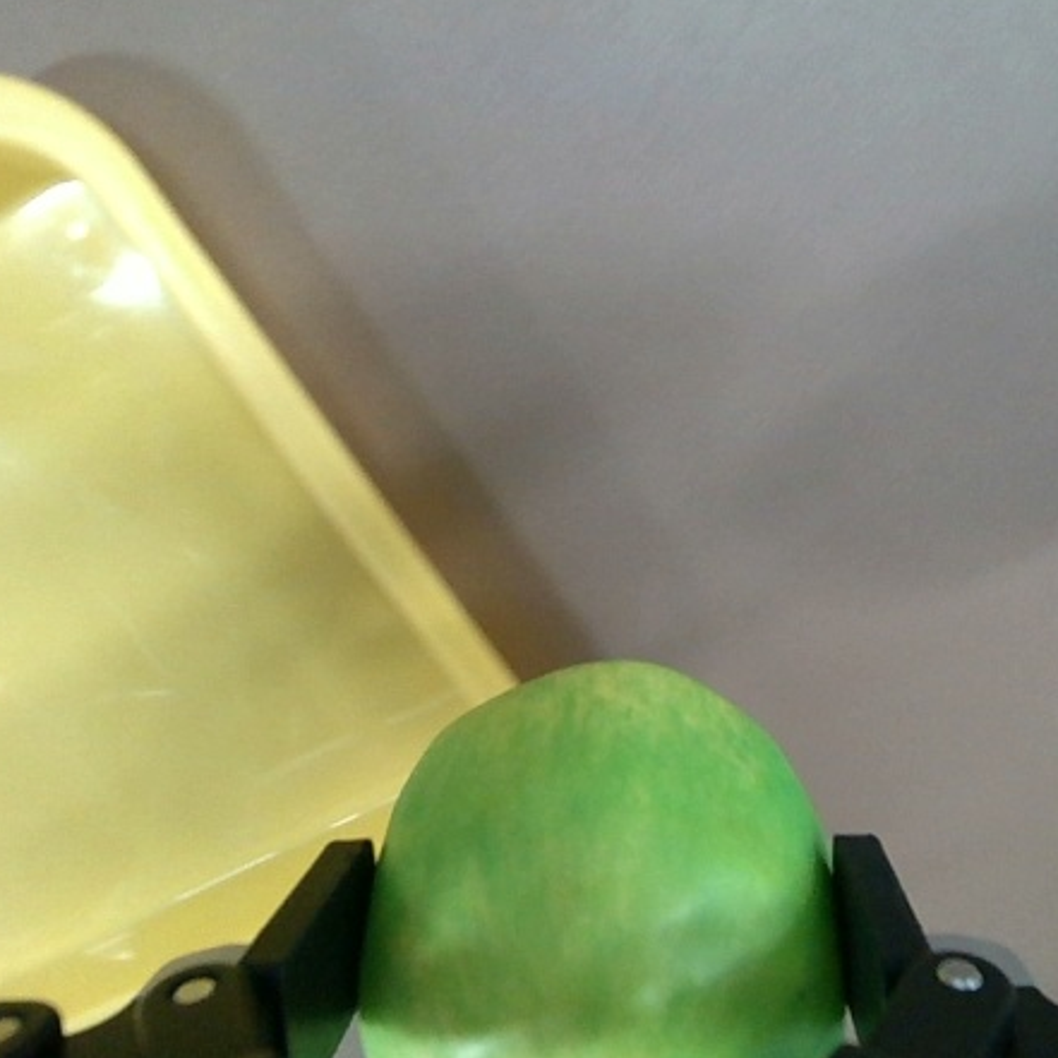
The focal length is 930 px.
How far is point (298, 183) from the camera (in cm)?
24.8
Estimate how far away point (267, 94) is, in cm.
23.9
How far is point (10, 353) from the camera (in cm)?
25.8
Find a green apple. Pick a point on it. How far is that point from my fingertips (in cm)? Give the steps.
Where the fingertips would meet: at (603, 867), depth ≈ 16.4 cm
Green apple: at (603, 922), depth ≈ 12.0 cm
Ahead = object depth − fingertip depth = 12.0 − 16.4 = -4.4 cm
Right of the fingertips ≈ 0.3 cm
Down from the fingertips ≈ -0.9 cm
Total distance = √(ahead² + right² + down²) = √((-4.4)² + 0.3² + (-0.9)²) = 4.5 cm
